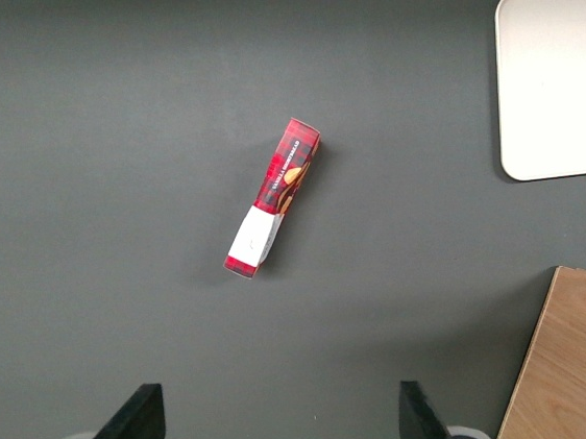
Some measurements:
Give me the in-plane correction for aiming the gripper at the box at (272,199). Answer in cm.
3.1 cm to the left, 6.4 cm up
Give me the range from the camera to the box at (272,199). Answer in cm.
Roughly 51.0 cm
